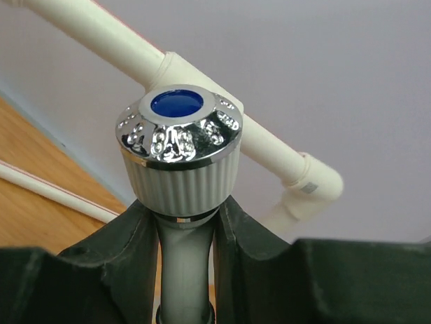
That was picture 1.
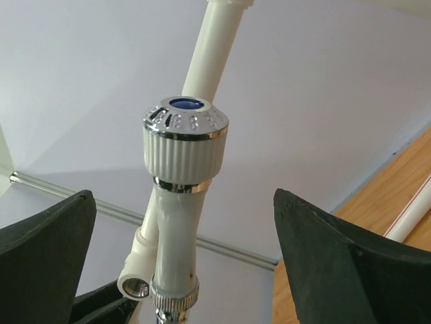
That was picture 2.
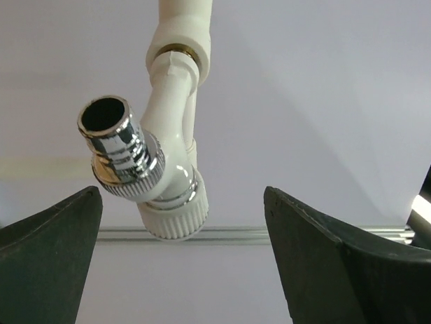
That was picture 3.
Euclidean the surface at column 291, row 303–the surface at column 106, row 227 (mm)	617
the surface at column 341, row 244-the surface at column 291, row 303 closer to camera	surface at column 341, row 244
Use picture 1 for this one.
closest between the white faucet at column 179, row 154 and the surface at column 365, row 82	white faucet at column 179, row 154
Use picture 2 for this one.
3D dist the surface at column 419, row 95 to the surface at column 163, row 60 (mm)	456
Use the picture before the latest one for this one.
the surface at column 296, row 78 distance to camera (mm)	560
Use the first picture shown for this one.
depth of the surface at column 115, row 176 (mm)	639
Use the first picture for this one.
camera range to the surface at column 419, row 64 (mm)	457
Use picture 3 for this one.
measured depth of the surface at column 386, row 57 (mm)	582
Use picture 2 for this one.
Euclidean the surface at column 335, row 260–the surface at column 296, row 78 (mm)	514
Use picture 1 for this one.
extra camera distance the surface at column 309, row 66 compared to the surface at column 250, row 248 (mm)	406
